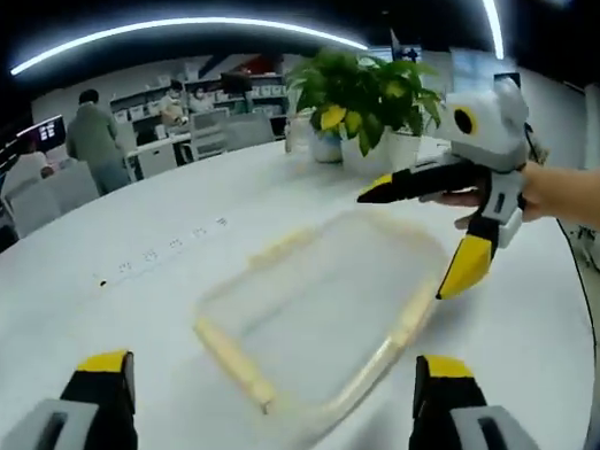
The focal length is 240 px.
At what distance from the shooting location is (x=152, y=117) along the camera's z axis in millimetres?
4085

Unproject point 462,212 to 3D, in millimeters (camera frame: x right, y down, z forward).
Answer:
(316, -30, 393)

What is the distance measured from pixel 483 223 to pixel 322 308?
0.159m

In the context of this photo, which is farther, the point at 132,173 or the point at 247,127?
the point at 247,127

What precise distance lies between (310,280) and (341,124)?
0.419 metres

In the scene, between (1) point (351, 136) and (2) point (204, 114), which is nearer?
(1) point (351, 136)

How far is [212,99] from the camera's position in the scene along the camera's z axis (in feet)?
14.599

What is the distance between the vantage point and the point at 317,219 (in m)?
0.373

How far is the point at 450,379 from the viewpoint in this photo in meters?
0.070

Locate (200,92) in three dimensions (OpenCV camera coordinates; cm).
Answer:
(-206.1, -293.6, 438.3)

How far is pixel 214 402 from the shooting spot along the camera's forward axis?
0.132 m

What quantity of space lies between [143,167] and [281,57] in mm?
5614

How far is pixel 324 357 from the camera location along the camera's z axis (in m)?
0.170

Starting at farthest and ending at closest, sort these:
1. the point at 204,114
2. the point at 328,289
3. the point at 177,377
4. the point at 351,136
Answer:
the point at 204,114
the point at 351,136
the point at 328,289
the point at 177,377

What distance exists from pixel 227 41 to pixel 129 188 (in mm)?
5721

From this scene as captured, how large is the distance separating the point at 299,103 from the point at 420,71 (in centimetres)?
30.0

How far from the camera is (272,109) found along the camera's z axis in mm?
5370

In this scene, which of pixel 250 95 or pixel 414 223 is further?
pixel 250 95

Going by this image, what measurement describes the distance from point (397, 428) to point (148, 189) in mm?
754

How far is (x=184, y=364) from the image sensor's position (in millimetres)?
158

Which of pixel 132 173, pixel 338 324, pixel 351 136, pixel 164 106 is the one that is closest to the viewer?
pixel 338 324

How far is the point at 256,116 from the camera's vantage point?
2788 mm

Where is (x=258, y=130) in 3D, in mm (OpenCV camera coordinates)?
(-490, -1165, 2781)
